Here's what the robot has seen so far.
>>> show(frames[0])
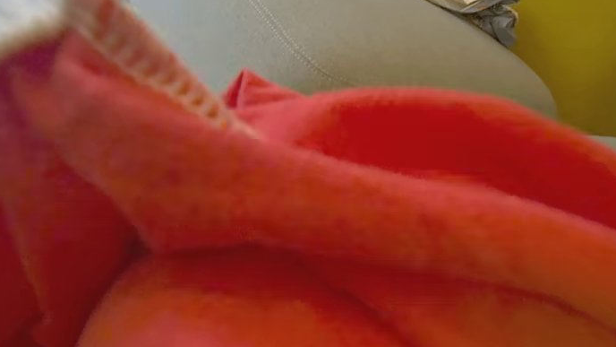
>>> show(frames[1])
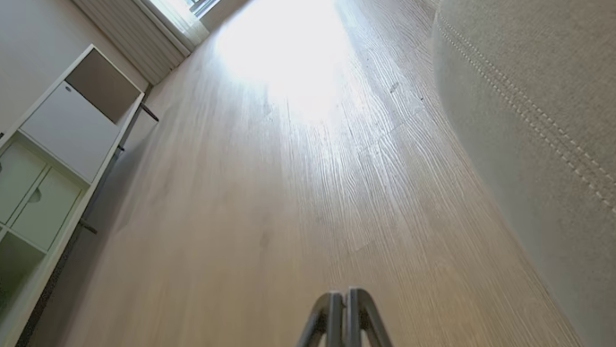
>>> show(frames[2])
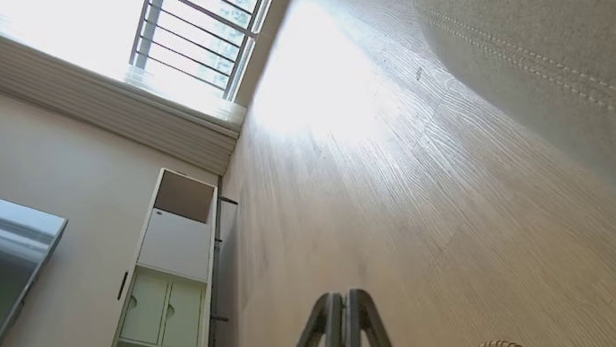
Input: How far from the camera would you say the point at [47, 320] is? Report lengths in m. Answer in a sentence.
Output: The depth of the point at [47, 320] is 1.941 m.
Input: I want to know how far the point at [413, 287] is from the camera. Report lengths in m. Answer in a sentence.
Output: The camera is separated from the point at [413, 287] by 0.833 m.
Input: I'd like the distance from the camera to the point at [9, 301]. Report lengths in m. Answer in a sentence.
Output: Along the camera's viewing axis, the point at [9, 301] is 1.850 m out.
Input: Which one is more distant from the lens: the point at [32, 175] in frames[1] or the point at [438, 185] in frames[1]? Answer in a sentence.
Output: Of the point at [32, 175] in frames[1] and the point at [438, 185] in frames[1], the camera is farther from the point at [32, 175] in frames[1].
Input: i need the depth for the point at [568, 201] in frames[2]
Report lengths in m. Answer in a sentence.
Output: The point at [568, 201] in frames[2] lies at roughly 0.578 m from the camera.
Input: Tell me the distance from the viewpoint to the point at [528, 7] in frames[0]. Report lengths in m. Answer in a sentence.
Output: The distance between the lens and the point at [528, 7] in frames[0] is 0.831 m.
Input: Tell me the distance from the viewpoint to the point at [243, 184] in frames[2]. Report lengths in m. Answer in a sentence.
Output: The estimated depth of the point at [243, 184] in frames[2] from the camera is 2.907 m.
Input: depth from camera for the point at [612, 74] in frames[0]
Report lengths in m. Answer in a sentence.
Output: The distance from the camera to the point at [612, 74] in frames[0] comes out to 0.731 m.
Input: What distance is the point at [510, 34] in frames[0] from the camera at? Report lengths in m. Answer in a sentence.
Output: The camera depth at the point at [510, 34] in frames[0] is 0.744 m.
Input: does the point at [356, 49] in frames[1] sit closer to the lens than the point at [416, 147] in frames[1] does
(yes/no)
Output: no
